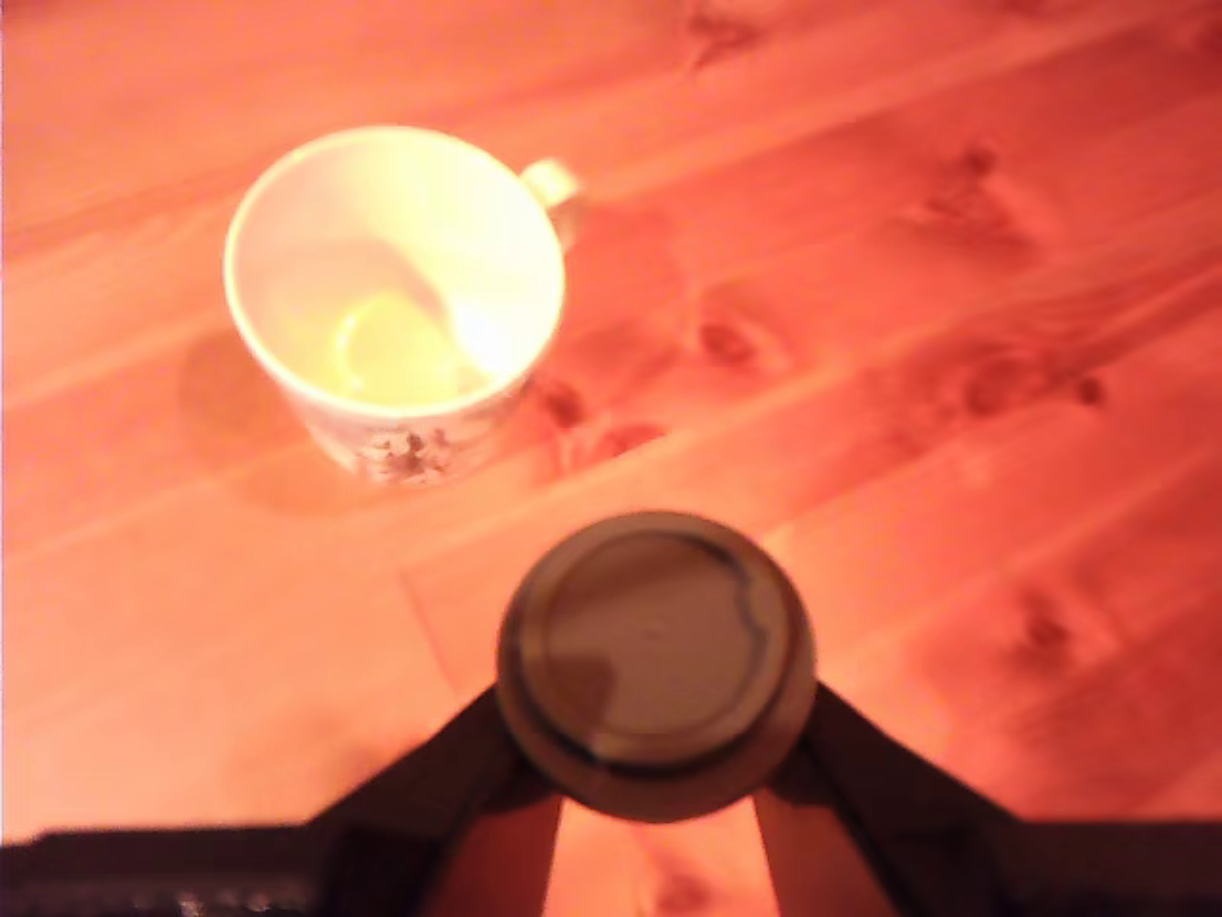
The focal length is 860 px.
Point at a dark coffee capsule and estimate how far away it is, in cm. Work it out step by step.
Location: (657, 658)
Opposite edges: (532, 569), (781, 761)
Size in the image = sqrt((781 - 532)^2 + (761 - 569)^2) = 314 px
Actual size ≈ 3.5 cm
Depth = focal length * actual size / size in the image = 860 * 3.5 / 314 = 9.6 cm
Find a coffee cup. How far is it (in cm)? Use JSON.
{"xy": [396, 287], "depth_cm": 28.8}
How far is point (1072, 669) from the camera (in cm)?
30.7
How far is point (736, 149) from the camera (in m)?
0.350
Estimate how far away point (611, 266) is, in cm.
32.2
